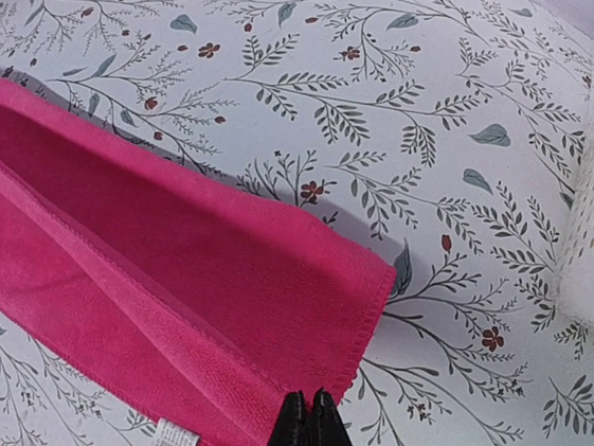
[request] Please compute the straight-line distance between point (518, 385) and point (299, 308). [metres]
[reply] 0.139 m
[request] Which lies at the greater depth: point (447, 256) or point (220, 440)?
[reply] Point (447, 256)
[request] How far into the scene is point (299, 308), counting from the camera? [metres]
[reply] 0.185 m
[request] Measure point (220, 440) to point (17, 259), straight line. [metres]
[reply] 0.184 m
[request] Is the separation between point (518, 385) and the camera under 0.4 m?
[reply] Yes
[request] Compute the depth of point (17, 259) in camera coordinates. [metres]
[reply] 0.202 m
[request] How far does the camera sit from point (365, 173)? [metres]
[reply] 0.213 m
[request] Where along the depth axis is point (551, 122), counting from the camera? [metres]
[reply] 0.219 m
